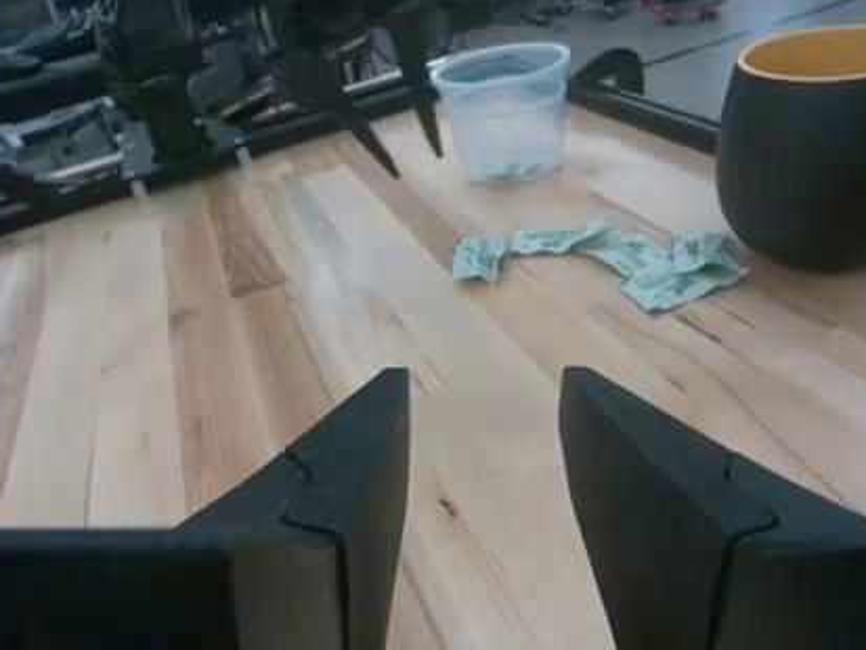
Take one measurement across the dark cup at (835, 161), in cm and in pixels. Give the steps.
Physical span ≈ 12.7 cm
Endpoints: (835, 28), (835, 269)
Span in pixels = 269 − 28 = 241 px
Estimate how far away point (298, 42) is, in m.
0.35
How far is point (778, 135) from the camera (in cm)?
31.8
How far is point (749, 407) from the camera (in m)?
0.29
